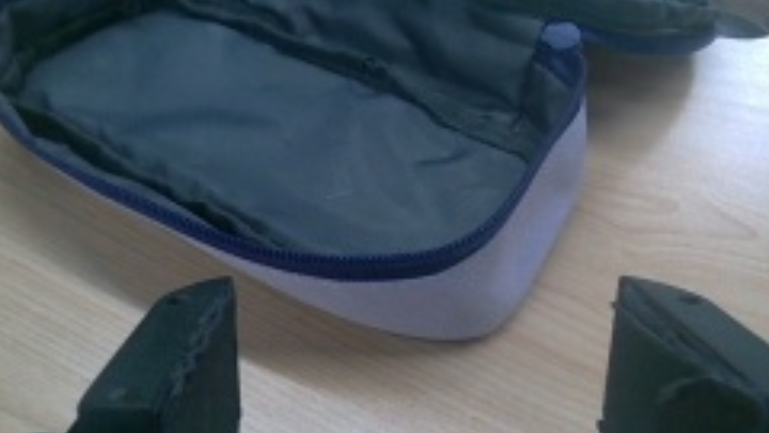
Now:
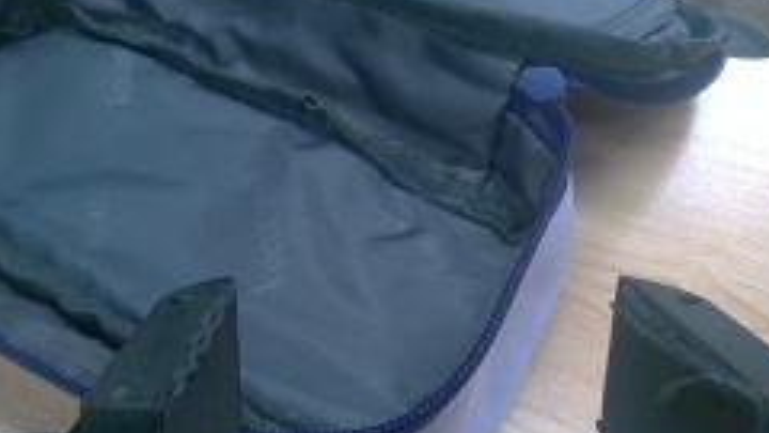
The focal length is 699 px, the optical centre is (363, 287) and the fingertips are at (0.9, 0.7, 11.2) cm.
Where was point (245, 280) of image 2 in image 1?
[318, 190]
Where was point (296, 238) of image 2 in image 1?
[360, 162]
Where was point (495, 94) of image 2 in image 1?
[523, 47]
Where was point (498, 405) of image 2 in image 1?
[524, 272]
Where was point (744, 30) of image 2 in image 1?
[740, 22]
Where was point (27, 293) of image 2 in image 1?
[150, 185]
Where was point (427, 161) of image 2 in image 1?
[467, 108]
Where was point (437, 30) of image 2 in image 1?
out of view
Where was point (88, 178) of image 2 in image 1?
[191, 115]
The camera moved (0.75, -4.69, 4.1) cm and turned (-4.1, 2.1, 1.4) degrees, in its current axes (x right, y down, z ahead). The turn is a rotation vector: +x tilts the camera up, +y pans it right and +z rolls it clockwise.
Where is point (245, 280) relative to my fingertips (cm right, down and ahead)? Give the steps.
In image 1: (318, 190)
Lens distortion: small
With the camera's turn undone = (318, 190) rotated by (4.1, -2.1, -1.4) degrees = (288, 139)
Disparity in y = 139 - 280 = -141 px
Pixels from centre = 139 - 287 = -148 px
Depth = (focal length × move down - pixels from centre × move ahead) / disparity = (699 × (-4.69) - (-148) × 4.1) / (-141) = (-3278.31 - (-606.8)) / (-141) = -2671.51 / (-141) = 18.9 cm
Right of the camera = (x - centre x) × depth / focal length = (245 - 363) × 18.9 / 699 = -3.2 cm
Down from the camera = (y - centre y) × depth / focal length = (280 - 287) × 18.9 / 699 = -0.2 cm
From the fingertips = (right, down, depth) - fingertips = (-3.2, -0.2, 18.9) - (0.9, 0.7, 11.2) = (-4.1, -0.9, 7.7) cm
Is that point where the fingertips would close? no
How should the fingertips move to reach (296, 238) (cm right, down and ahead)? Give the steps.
In image 1: (360, 162)
Lens distortion: small
With the camera's turn undone = (360, 162) rotated by (4.1, -2.1, -1.4) degrees = (330, 110)
Disparity in y = 110 - 238 = -128 px
Pixels from centre = 110 - 287 = -177 px
Depth = (focal length × move down - pixels from centre × move ahead) / disparity = (699 × (-4.69) - (-177) × 4.1) / (-128) = (-3278.31 - (-725.7)) / (-128) = -2552.61 / (-128) = 19.9 cm
Right of the camera = (x - centre x) × depth / focal length = (296 - 363) × 19.9 / 699 = -1.9 cm
Down from the camera = (y - centre y) × depth / focal length = (238 - 287) × 19.9 / 699 = -1.4 cm
From the fingertips = (right, down, depth) - fingertips = (-1.9, -1.4, 19.9) - (0.9, 0.7, 11.2) = (-2.8, -2.1, 8.7) cm
Is that point where the fingertips would close? no
